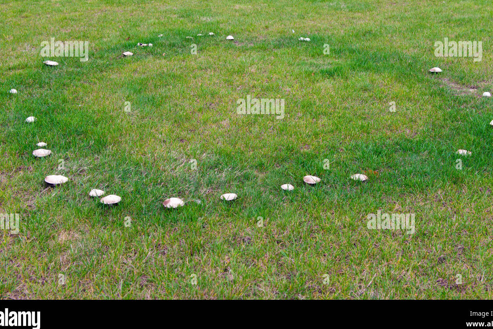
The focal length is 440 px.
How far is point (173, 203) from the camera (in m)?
3.27
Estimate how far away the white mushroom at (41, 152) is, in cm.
386.1
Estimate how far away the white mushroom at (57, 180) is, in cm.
348.2
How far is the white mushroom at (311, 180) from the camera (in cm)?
356.6
